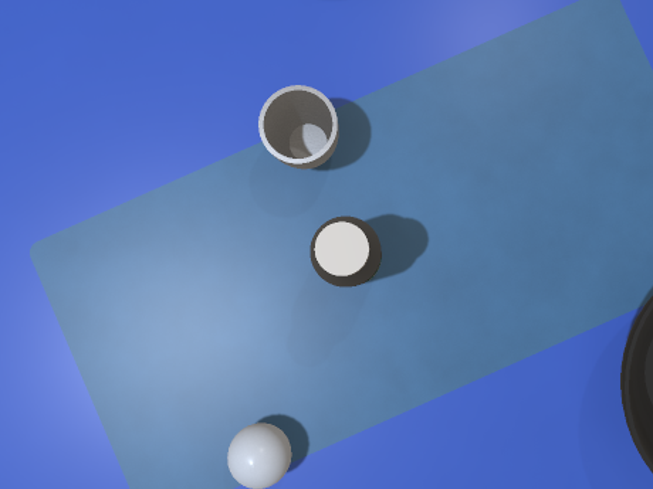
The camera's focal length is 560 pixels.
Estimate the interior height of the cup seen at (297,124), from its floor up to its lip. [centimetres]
4.9 cm.
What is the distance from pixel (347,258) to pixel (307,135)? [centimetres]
13.8 cm.
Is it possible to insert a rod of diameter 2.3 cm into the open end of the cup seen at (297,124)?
Yes.
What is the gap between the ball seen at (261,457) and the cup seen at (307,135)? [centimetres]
17.6 cm.
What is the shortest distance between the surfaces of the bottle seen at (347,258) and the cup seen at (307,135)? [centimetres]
4.1 cm.
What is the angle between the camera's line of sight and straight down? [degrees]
7 deg.
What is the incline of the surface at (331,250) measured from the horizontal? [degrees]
0 deg.
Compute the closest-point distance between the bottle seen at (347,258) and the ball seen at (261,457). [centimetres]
10.8 cm.
